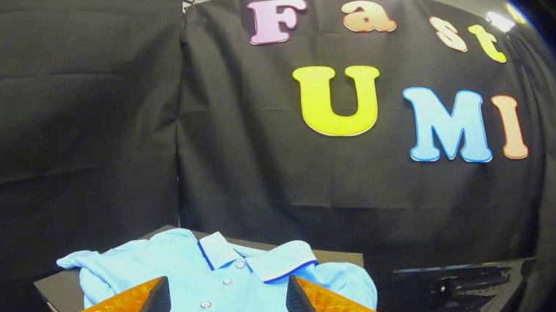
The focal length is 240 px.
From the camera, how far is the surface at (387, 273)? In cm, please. Approximately 75.4cm.
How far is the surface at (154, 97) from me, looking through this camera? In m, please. Approximately 0.875m.
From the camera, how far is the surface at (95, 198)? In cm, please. Approximately 62.3cm.
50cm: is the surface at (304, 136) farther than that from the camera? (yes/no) Yes.
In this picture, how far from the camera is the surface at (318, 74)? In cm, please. Approximately 92.4cm.
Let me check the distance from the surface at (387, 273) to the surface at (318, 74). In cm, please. Approximately 92.8cm.
